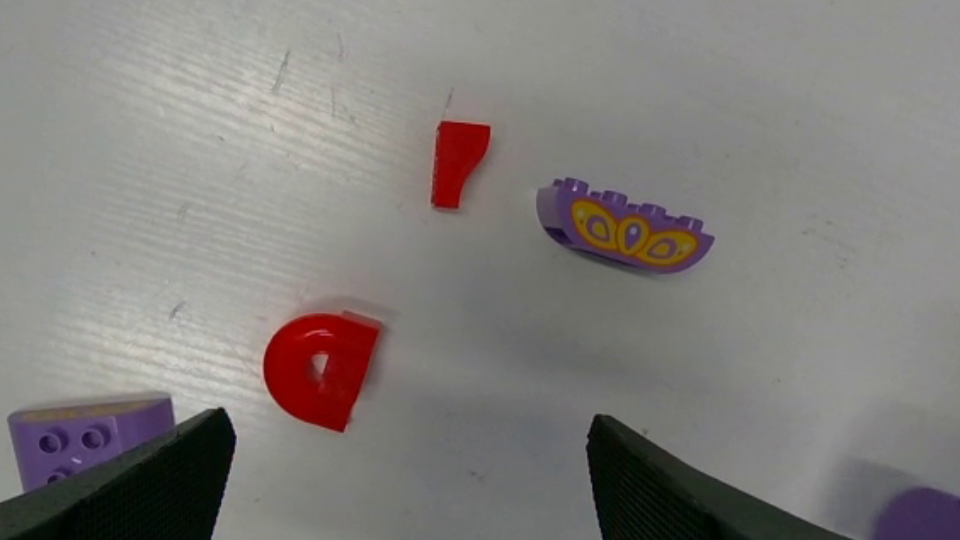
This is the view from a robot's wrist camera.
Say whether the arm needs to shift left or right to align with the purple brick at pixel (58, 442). Left, I think.
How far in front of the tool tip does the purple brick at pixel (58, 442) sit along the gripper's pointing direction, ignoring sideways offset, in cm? 4.8 centimeters or so.
